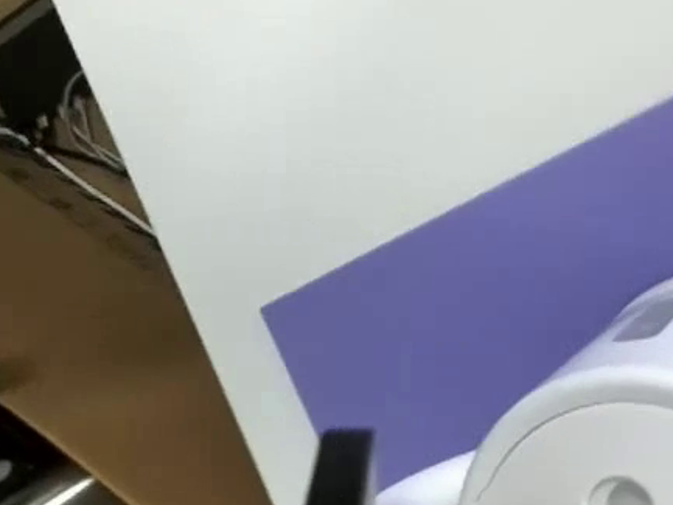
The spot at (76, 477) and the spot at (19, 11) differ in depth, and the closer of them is the spot at (76, 477).
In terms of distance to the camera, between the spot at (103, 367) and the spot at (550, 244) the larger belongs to the spot at (103, 367).
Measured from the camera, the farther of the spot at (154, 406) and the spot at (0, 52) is the spot at (0, 52).
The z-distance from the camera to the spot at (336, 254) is 57.5 centimetres.
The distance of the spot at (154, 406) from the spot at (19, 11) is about 69.1 centimetres.
